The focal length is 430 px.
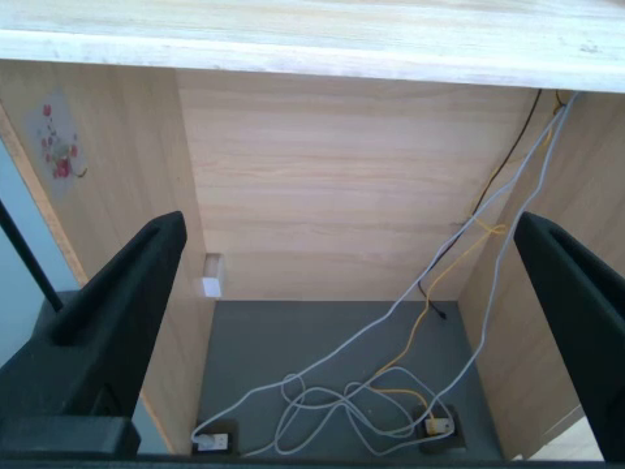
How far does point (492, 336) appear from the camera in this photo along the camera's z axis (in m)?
1.176

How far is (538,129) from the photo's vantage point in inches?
37.30

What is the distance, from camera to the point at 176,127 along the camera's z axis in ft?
2.850

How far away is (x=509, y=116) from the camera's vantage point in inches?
37.16

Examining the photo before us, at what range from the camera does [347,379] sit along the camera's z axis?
122.1cm

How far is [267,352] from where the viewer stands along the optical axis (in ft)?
4.160

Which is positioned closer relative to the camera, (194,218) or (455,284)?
(194,218)

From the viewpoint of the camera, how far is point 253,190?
106.1 centimetres

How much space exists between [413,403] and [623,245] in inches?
26.65

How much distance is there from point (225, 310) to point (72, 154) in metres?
0.963

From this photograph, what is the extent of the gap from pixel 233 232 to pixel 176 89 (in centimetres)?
40.6

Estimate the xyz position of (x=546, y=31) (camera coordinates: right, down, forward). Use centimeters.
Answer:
(18.7, -16.1, 34.8)

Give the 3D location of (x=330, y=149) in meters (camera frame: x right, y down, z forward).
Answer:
(0.041, -0.191, 0.990)

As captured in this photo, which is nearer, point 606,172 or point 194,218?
point 606,172

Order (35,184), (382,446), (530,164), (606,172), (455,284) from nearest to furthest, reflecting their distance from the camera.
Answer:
1. (35,184)
2. (606,172)
3. (530,164)
4. (382,446)
5. (455,284)

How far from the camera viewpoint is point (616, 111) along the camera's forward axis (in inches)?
30.35

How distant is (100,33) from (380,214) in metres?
0.911

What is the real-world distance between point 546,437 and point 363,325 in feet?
1.812

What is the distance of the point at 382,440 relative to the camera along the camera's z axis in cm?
111.7

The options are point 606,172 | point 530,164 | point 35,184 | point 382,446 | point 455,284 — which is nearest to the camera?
point 35,184

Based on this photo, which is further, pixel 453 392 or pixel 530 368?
pixel 453 392

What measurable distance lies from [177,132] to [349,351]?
77.1 cm

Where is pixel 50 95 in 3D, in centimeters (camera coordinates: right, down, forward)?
(-23.2, -12.3, 39.6)
